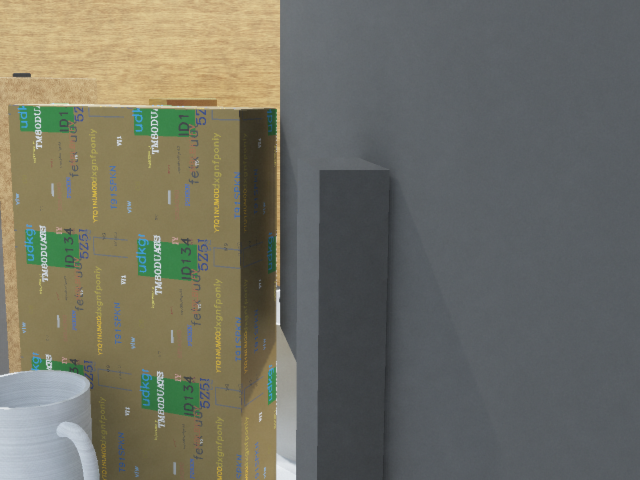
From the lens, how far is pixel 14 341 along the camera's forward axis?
3.292 m

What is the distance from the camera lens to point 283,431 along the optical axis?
0.740 metres

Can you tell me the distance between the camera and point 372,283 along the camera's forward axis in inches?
12.45

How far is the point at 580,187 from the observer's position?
169 millimetres

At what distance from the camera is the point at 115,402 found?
26.04 inches

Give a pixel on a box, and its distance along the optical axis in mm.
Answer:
(154, 279), 631 mm

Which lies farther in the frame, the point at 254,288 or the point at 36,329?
the point at 36,329

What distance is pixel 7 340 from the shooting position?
10.744ft

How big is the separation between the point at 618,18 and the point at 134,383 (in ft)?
1.814

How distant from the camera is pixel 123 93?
14.402 feet

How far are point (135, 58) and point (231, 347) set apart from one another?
393.9cm

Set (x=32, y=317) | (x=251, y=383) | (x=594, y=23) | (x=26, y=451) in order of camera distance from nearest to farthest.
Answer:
(x=594, y=23), (x=26, y=451), (x=251, y=383), (x=32, y=317)

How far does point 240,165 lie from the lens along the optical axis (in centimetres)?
59.1

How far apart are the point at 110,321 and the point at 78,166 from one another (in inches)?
4.58

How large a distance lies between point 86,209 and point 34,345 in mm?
122

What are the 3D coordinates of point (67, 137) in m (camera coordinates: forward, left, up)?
(0.641, 0.184, 0.075)

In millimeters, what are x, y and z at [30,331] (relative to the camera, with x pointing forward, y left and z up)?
(683, 225, -71)

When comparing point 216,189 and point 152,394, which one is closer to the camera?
point 216,189
